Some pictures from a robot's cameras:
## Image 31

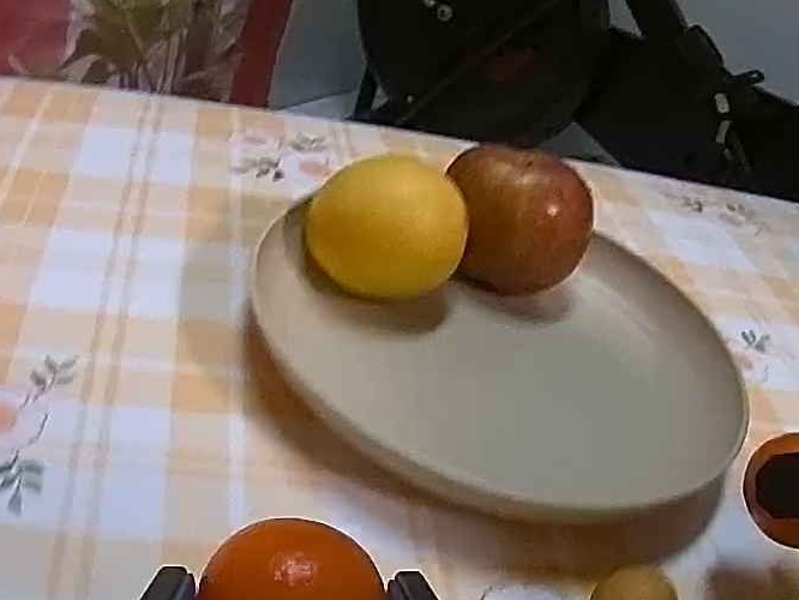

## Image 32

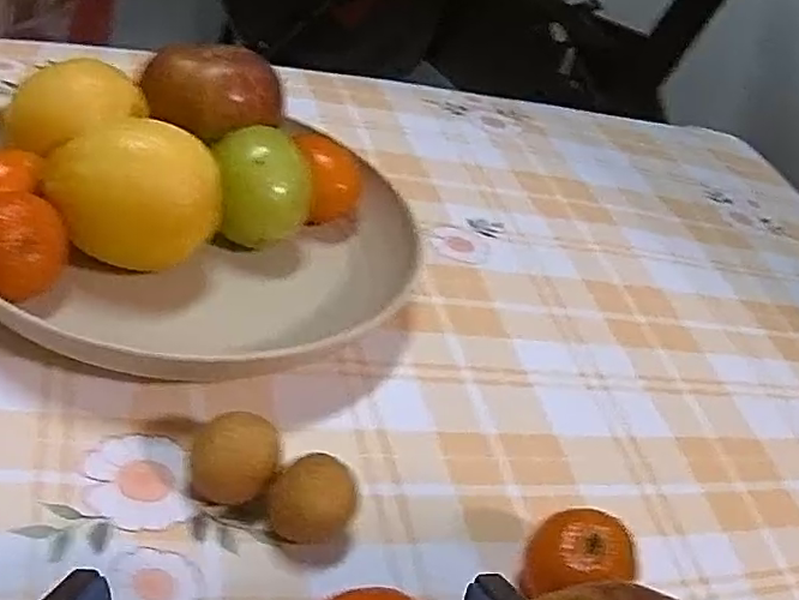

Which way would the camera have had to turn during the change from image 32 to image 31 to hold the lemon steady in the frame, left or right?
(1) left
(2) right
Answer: (2)
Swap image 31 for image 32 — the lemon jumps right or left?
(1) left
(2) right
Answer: (1)
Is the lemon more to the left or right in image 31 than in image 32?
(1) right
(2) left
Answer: (1)
